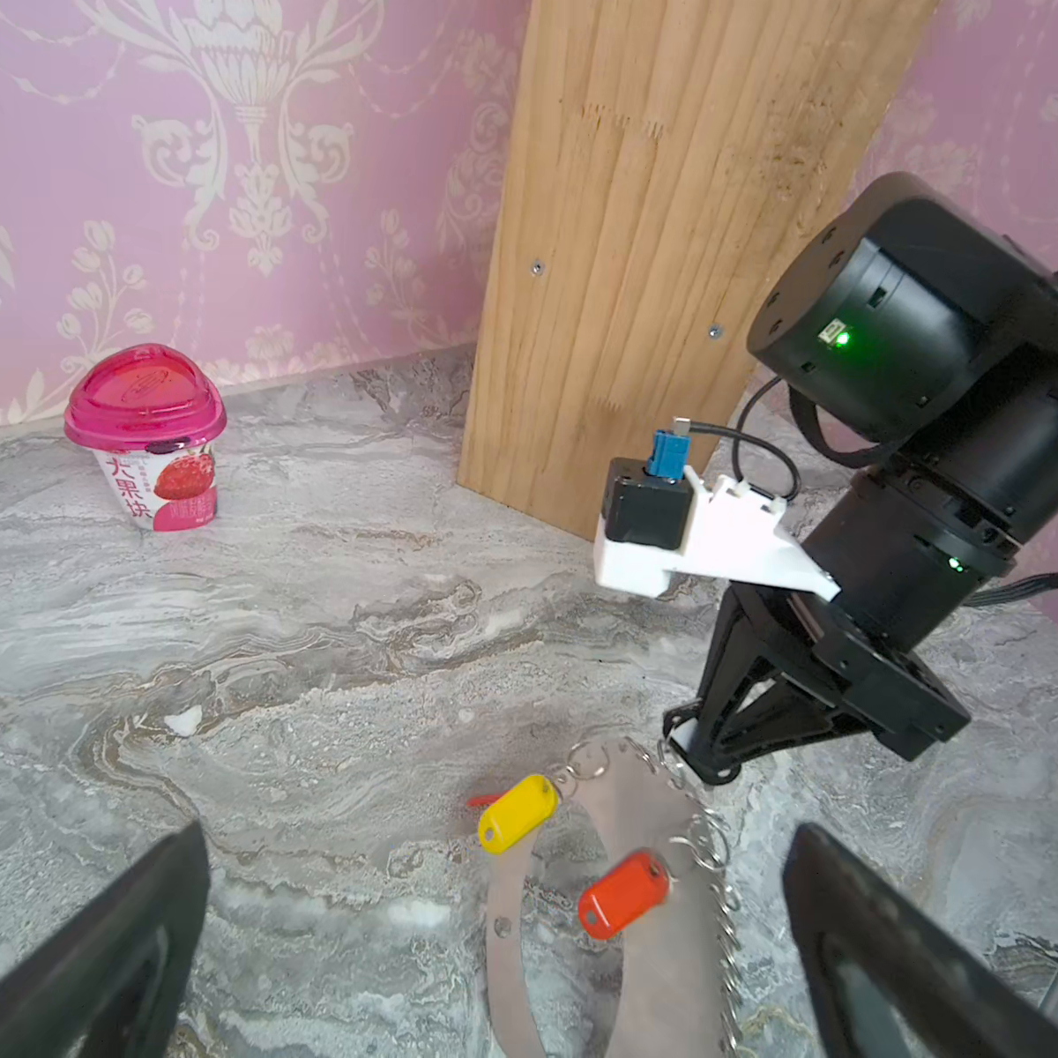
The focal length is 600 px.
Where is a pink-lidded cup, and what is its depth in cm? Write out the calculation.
Pixel: (145, 409)
Opposite edges: (107, 478), (219, 392)
Apparent span = sqrt((219 - 107)^2 + (478 - 392)^2) = 141 px
Physical span ≈ 9.6 cm
Depth = focal length * physical span / apparent span = 600 * 9.6 / 141 = 40.9 cm
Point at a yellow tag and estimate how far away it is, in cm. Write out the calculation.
Pixel: (528, 802)
Opposite edges: (480, 840), (553, 785)
Apparent span = sqrt((553 - 480)^2 + (840 - 785)^2) = 91 px
Physical span ≈ 4.2 cm
Depth = focal length * physical span / apparent span = 600 * 4.2 / 91 = 27.7 cm
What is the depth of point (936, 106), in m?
0.61
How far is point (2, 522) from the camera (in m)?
0.45
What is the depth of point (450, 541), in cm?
51.2
